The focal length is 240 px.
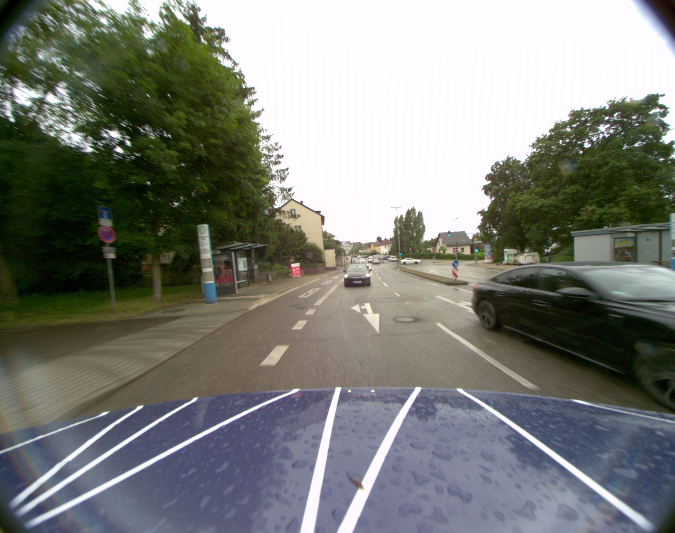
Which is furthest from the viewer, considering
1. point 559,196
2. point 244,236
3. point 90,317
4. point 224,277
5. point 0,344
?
point 559,196

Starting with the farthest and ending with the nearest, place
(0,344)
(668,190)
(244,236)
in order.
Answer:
(668,190), (244,236), (0,344)

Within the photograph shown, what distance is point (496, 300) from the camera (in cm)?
460

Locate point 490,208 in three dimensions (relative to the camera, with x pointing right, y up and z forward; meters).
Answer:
(27.22, 10.96, 42.58)

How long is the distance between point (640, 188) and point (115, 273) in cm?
4399

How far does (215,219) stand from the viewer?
10795 millimetres

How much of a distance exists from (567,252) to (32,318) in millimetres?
40631

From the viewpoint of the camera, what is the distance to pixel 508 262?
106ft

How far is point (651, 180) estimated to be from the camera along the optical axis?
2358cm

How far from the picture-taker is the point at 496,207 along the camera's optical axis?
39149 mm

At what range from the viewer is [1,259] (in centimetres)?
890

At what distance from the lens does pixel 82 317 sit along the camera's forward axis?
8.66 meters

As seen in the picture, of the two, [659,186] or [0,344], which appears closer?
[0,344]

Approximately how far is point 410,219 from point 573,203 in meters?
53.0

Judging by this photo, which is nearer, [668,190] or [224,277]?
[224,277]

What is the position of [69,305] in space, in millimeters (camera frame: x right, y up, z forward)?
(-10772, -1448, 9482)

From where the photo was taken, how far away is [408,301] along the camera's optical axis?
10.0 m

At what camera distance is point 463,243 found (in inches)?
3146

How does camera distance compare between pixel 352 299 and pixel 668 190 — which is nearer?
pixel 352 299

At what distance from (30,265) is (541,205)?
41409 mm

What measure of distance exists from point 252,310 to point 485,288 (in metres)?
7.58

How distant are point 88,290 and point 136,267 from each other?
3341 millimetres

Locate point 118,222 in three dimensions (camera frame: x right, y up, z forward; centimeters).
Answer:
(-895, 189, 962)
